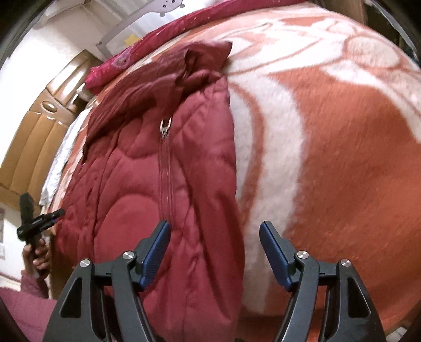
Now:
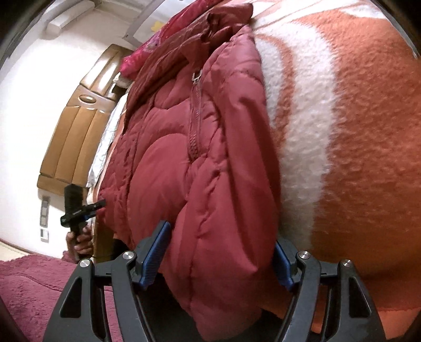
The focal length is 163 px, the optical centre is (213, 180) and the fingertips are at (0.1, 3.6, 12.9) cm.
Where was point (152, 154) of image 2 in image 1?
[122, 214]
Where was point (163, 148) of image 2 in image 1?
[134, 212]
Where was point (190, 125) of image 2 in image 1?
[160, 192]
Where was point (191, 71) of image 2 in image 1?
[160, 118]
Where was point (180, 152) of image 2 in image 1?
[153, 223]
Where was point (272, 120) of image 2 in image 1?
[239, 201]
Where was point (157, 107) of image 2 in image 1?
[121, 149]
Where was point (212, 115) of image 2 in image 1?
[183, 189]
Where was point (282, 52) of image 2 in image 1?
[254, 117]
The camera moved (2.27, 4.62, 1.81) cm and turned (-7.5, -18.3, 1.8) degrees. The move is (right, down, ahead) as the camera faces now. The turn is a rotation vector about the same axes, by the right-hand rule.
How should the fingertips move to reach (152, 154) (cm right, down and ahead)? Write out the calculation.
Same point in image 1: (122, 214)
Lens distortion: too large to triangulate
Depth ≈ 16.9 cm
Right of the camera ≈ -6.8 cm
Down from the camera ≈ -2.9 cm
From the fingertips = (right, down, depth) - fingertips = (-6.8, -2.9, 16.9) - (0.1, 3.6, 12.9) = (-6.9, -6.5, 4.0) cm
Is that point where the fingertips would close? no
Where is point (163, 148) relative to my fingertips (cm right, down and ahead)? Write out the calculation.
Same point in image 1: (134, 212)
Lens distortion: too large to triangulate
Depth ≈ 16.1 cm
Right of the camera ≈ -5.3 cm
Down from the camera ≈ -3.4 cm
From the fingertips = (right, down, depth) - fingertips = (-5.3, -3.4, 16.1) - (0.1, 3.6, 12.9) = (-5.4, -7.0, 3.2) cm
Is that point where the fingertips would close? no
